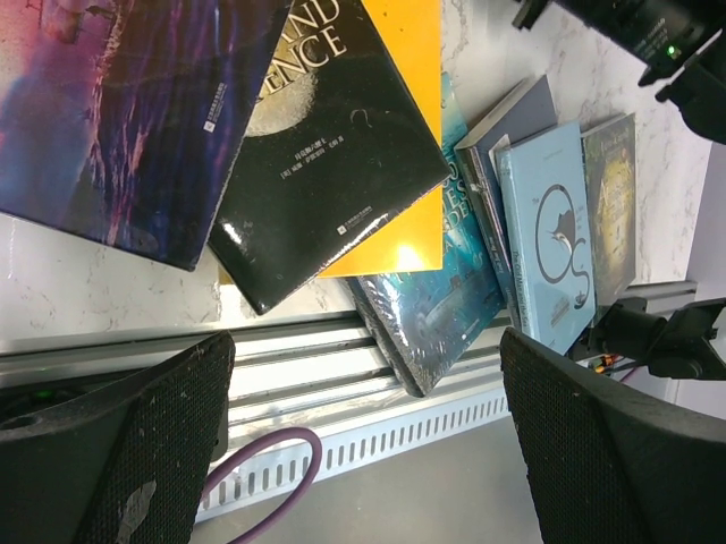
If a pointer landed on the navy book seen at [424, 316] when it was meant for the light blue book seen at [540, 169], which direction would correct it, left or right?
Right

To bring the light blue book seen at [540, 169] horizontally closer to the navy book seen at [424, 316], is moving it leftward in the image the wrong way?
No

